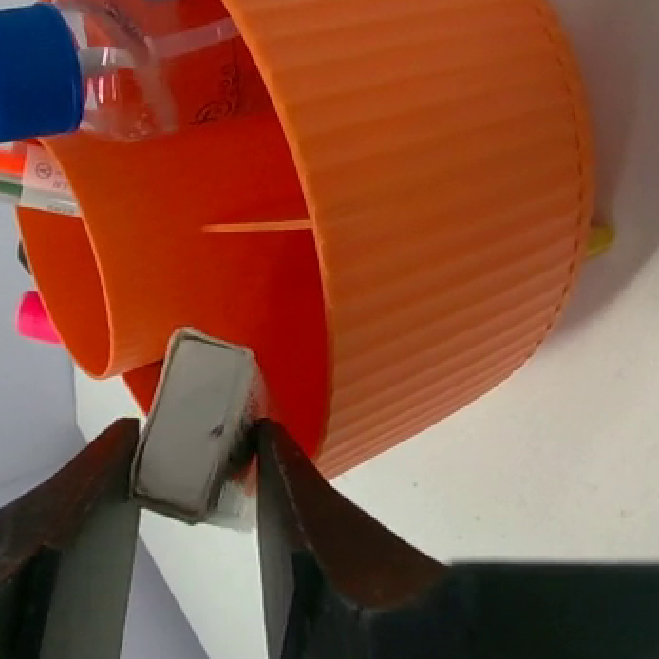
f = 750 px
Input: Straight-line distance, gripper fingertips to the short pale block located at 200,430? Give it in centimeters.
Output: The fingertips are 1.8 cm from the short pale block located at 200,430.
Input: Left or right: which way must the jaws travel to line up with the blue-capped marker located at 10,76?
Output: Looks like left.
Input: Depth reading at the blue-capped marker located at 10,76? Give it in centimeters.
Output: 12.3 cm, roughly.
